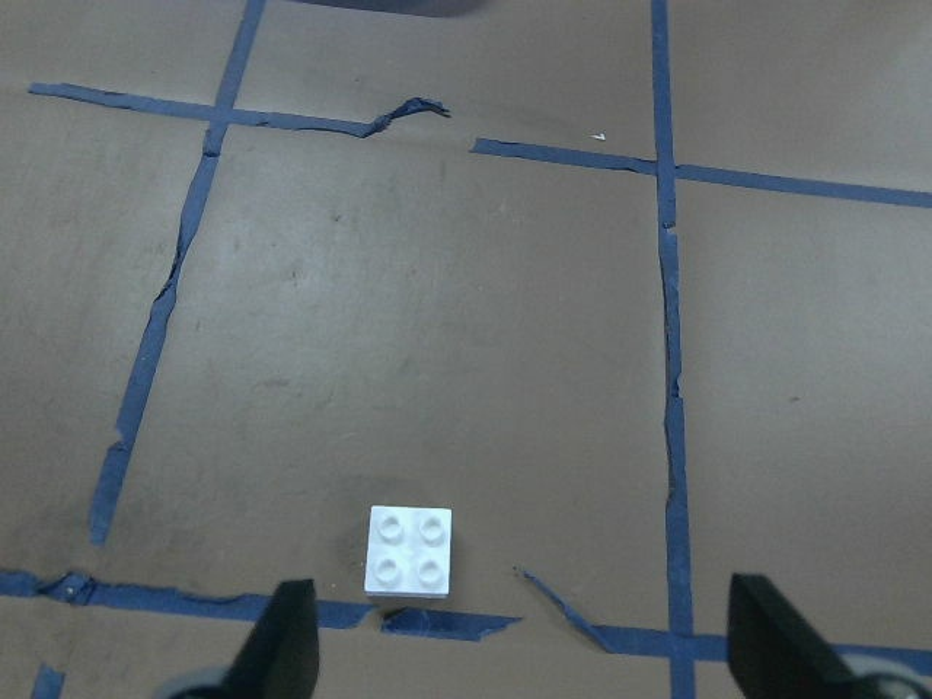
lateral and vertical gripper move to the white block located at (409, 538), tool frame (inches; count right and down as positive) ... [-1.4, 1.0]
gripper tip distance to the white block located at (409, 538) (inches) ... 4.2
